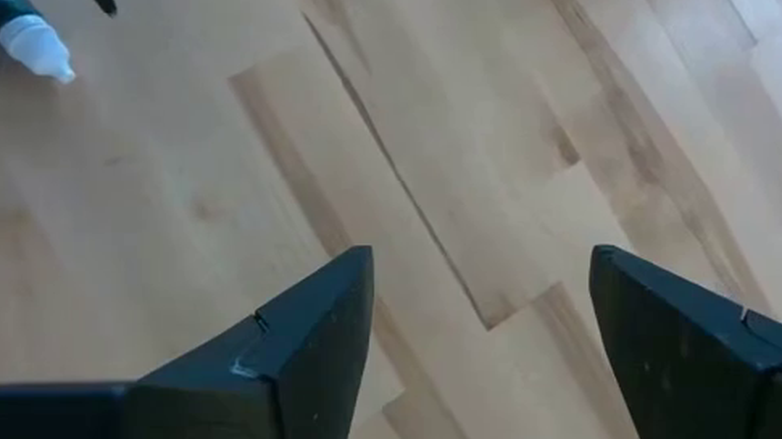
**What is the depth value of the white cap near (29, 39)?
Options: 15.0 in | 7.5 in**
7.5 in

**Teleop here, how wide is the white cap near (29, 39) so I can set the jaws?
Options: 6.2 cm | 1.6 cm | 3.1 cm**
1.6 cm

